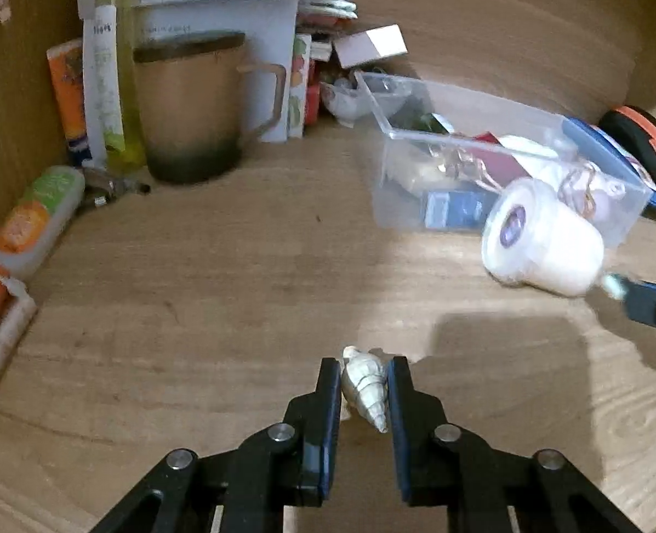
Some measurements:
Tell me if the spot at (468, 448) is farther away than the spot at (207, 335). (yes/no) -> No.
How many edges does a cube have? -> Twelve edges
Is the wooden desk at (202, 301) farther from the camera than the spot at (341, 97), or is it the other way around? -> spot at (341, 97)
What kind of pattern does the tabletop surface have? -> Woodgrain
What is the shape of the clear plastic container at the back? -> A rectangular open box
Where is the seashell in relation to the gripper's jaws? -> The seashell is between the two black jaws of the gripper.
